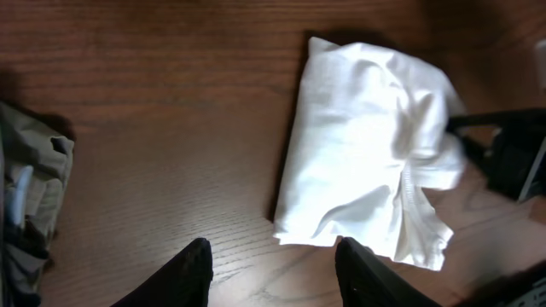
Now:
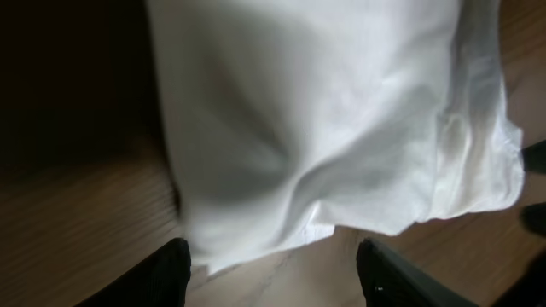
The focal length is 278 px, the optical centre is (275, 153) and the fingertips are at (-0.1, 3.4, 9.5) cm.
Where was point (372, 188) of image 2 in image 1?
[357, 221]
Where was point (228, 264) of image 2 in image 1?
[287, 243]
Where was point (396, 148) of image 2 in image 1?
[371, 207]
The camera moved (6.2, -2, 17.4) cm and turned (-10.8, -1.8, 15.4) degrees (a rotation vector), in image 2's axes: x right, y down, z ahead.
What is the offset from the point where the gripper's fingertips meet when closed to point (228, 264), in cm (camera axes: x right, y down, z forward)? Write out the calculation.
Same point in image 1: (287, 243)
Lens distortion: small
Without the rotation = (287, 243) rotated by (10.8, 1.8, -15.4) degrees = (311, 181)
Disparity in x = 311 − 228 = 83 px
Pixels from centre = 311 − 275 = 36 px
Depth = (focal length × move right − pixels from centre × move ahead) ÷ disparity = (278 × 6.2 − 36 × 17.4) ÷ 83 = (1723.6 − 626.4) ÷ 83 = 1097.2 ÷ 83 = 13.2 cm
Right of the camera = (x − centre x) × depth ÷ focal length = (228 − 275) × 13.2 ÷ 278 = -2.2 cm
Down from the camera = (y − centre y) × depth ÷ focal length = (264 − 153) × 13.2 ÷ 278 = 5.3 cm
Offset = (right, down, depth) − fingertips = (-2.2, 5.3, 13.2) − (-0.1, 3.4, 9.5) = (-2.1, 1.9, 3.7) cm
Would closing now pinch that exact spot? no
